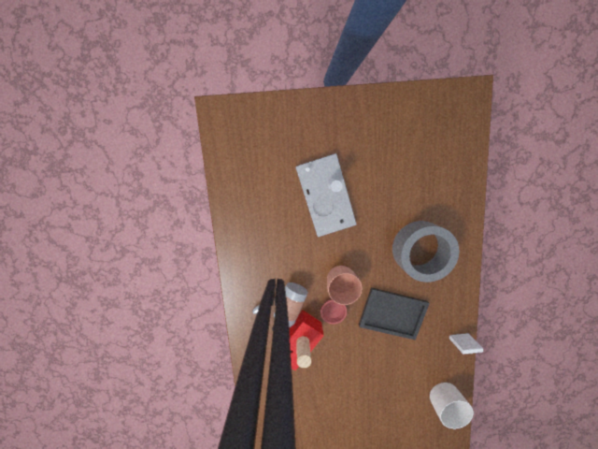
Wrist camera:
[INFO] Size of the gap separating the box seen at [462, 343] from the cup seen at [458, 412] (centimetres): 11
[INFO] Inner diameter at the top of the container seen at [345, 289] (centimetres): 6
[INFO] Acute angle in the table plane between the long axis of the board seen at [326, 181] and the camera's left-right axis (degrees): 72
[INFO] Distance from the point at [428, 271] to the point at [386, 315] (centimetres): 13
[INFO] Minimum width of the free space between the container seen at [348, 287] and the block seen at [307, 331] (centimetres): 7
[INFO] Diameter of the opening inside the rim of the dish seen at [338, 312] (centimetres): 5
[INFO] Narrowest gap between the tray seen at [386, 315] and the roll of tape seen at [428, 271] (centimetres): 5
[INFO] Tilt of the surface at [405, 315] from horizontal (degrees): 0
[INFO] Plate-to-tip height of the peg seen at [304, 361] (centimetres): 6
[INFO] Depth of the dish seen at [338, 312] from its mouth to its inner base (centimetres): 1
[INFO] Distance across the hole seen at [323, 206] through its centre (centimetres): 4
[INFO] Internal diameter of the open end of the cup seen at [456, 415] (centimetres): 7
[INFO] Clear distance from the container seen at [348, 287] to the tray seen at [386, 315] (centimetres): 4
